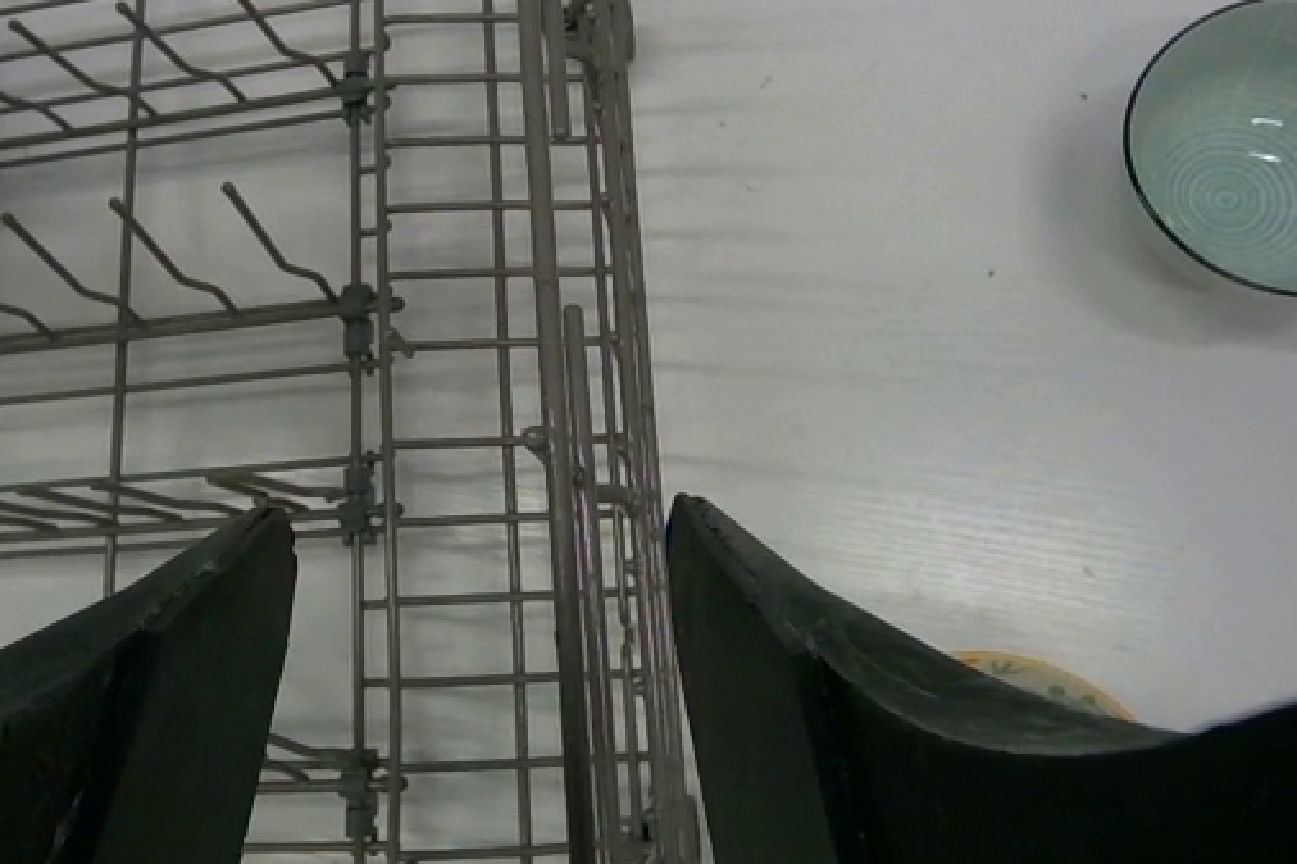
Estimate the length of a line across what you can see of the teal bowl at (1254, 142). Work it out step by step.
Physical span: about 9.7 cm
Edges: (1226, 6), (1226, 278)
Span in the image = 278 - 6 = 272 px
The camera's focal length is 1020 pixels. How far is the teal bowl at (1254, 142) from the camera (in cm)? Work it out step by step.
Depth = focal length * physical span / span in the image = 1020 * 9.7 / 272 = 36.4 cm
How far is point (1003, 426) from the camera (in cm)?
39.2
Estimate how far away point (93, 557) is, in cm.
42.7
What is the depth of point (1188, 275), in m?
0.391
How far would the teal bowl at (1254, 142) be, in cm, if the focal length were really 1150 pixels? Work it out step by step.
Depth = focal length * physical span / span in the image = 1150 * 9.7 / 272 = 41.0 cm
